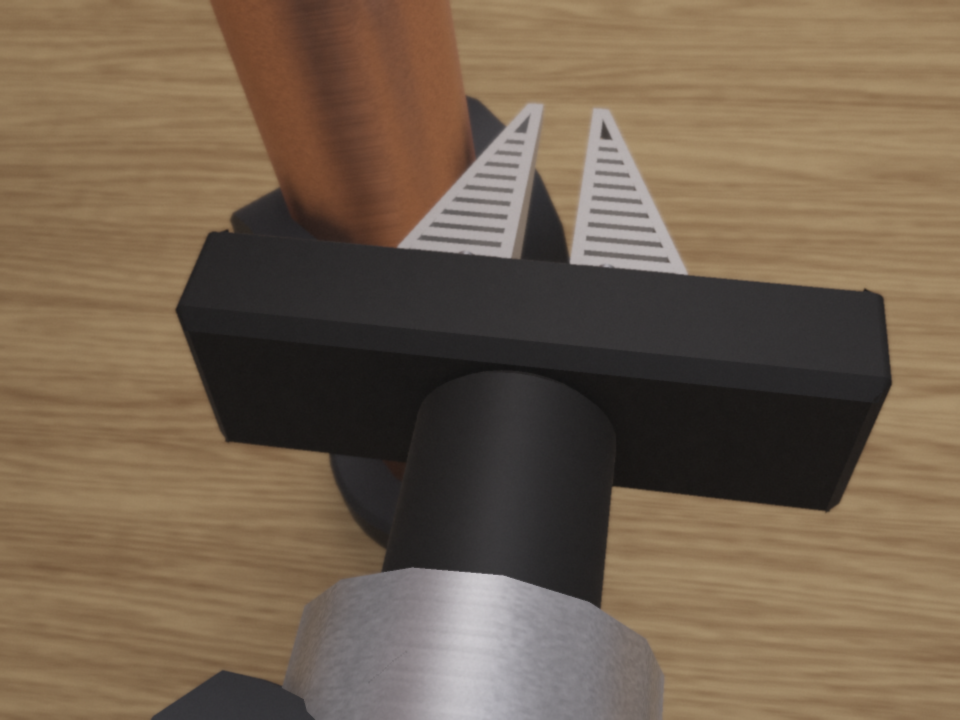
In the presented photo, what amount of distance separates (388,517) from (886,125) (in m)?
0.424

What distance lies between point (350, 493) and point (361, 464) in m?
0.017

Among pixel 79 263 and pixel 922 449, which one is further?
pixel 79 263

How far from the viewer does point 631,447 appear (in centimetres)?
25.9

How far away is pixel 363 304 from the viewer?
0.813 feet

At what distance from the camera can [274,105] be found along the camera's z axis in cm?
35.2

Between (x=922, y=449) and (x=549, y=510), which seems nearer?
(x=549, y=510)

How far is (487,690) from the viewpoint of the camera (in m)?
0.180

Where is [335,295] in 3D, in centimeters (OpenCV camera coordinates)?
(-3.3, -1.5, 25.0)

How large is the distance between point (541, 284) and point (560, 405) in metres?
0.031

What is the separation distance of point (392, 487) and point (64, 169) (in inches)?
15.00

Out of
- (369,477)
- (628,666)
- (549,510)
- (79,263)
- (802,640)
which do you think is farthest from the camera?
(79,263)

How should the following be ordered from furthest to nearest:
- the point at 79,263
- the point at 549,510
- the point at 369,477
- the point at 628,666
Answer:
the point at 79,263 → the point at 369,477 → the point at 549,510 → the point at 628,666

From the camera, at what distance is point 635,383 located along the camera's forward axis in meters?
0.239

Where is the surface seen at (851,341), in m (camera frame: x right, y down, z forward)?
(0.081, -0.004, 0.237)

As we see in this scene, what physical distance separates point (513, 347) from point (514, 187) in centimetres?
7.3

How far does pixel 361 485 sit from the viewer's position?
22.45 inches

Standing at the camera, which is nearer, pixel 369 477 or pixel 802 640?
pixel 802 640

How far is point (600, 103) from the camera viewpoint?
2.483 ft

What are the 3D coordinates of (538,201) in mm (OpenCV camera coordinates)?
(23, -62, 429)

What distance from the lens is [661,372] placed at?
237 millimetres

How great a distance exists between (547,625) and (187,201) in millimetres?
613

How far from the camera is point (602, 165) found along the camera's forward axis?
305 millimetres
